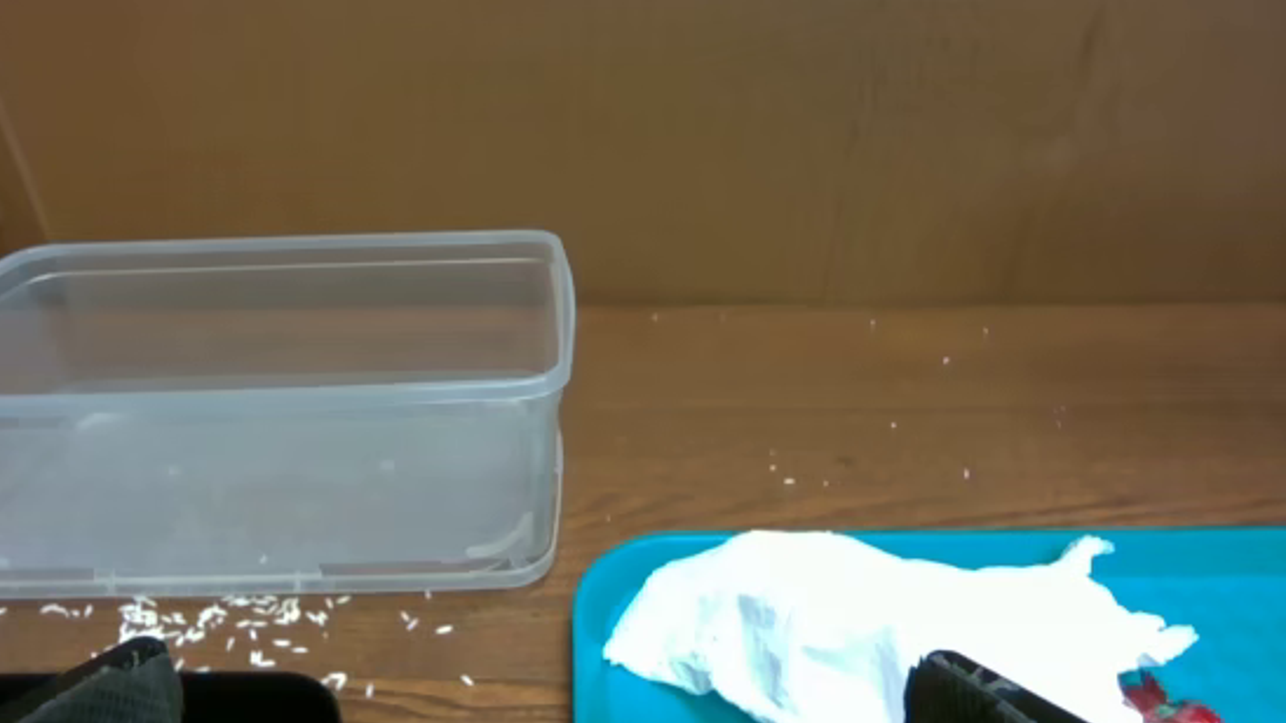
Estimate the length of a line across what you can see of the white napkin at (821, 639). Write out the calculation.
Real size ≈ 20.8 cm
Opposite edges: (611, 639), (1195, 639)
Size in pixels = 1195 - 611 = 584 px
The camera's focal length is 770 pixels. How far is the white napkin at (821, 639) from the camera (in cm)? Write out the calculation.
Distance from the camera = focal length · real size / size in pixels = 770 · 20.8 / 584 = 27.4 cm
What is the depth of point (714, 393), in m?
0.486
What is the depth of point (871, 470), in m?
0.411
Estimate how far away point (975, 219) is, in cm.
56.5
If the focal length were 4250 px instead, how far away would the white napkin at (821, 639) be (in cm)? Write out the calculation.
Distance from the camera = focal length · real size / size in pixels = 4250 · 20.8 / 584 = 151.4 cm
